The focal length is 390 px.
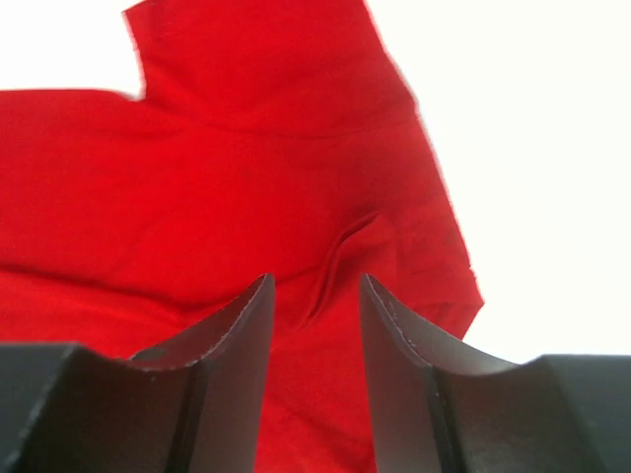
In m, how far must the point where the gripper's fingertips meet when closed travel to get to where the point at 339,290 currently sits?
0.13

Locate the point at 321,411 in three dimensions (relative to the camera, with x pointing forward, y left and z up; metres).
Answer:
(0.300, -0.004, -0.133)

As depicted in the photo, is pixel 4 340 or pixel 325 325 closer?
pixel 325 325

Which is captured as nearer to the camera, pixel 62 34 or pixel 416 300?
pixel 416 300

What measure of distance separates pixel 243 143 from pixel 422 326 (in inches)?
8.92

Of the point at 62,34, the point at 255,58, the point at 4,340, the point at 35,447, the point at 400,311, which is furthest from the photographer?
the point at 4,340

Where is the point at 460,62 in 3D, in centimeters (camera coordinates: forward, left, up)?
(25.1, -9.5, 11.8)

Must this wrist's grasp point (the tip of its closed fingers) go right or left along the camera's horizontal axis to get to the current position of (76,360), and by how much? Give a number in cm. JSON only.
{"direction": "left", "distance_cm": 2.0}

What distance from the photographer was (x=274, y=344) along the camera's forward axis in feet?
0.97

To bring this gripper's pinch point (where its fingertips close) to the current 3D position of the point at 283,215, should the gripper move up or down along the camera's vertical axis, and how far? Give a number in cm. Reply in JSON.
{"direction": "up", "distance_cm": 3.7}

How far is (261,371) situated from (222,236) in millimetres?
195

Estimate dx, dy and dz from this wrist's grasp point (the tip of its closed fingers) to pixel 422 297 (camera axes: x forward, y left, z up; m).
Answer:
(0.121, -0.076, -0.021)

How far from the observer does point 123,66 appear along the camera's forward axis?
0.980 feet

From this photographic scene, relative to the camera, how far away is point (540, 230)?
0.26 metres

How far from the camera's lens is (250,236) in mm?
293

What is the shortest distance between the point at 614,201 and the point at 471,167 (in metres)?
0.09

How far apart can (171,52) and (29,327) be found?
27.4 cm

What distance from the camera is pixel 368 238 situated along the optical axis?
254mm

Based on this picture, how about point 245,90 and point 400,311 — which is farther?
point 245,90

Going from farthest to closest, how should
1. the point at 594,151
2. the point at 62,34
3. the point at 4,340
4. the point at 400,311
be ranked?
1. the point at 4,340
2. the point at 62,34
3. the point at 594,151
4. the point at 400,311

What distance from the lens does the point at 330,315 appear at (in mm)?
283

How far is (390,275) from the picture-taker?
0.876ft

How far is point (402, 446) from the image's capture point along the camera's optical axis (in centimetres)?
7.2

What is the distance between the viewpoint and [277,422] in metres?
0.31

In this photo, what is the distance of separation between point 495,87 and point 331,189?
127 mm

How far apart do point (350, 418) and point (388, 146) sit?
0.676ft

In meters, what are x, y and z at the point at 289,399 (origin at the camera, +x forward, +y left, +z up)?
(0.304, 0.022, -0.125)
